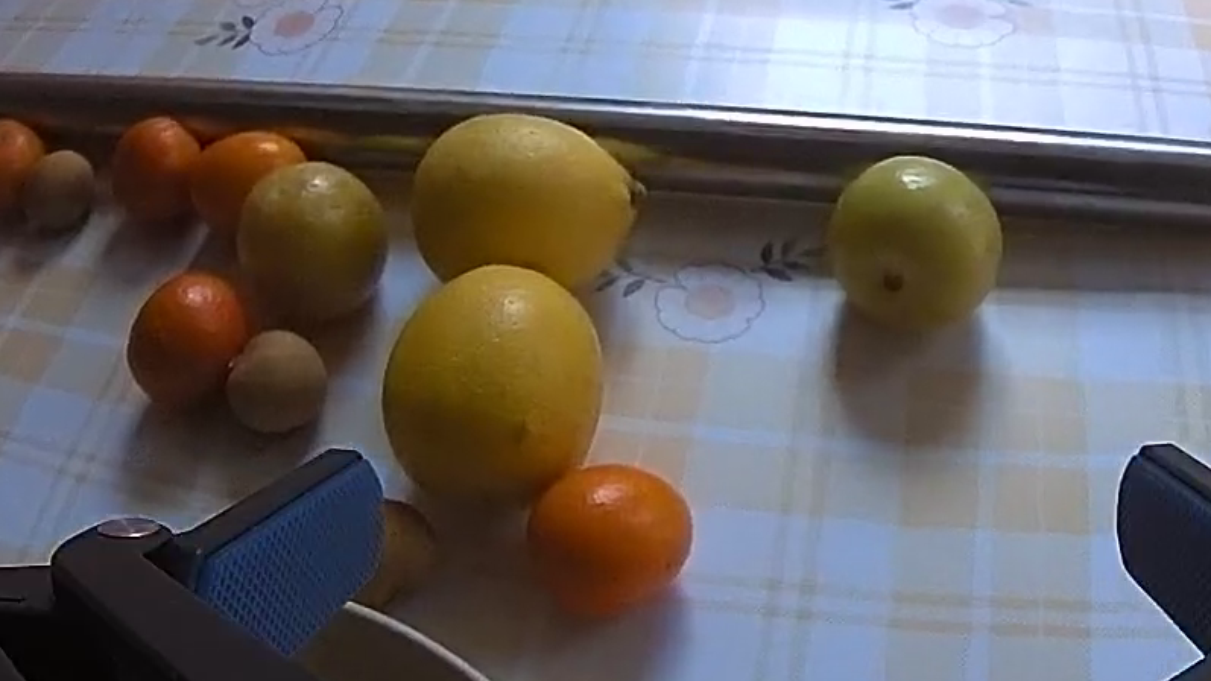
The real width of the green-yellow lime is roughly 48mm.
Comparing how far the long metal pole and the green-yellow lime are from the camera, the nearer is the green-yellow lime.
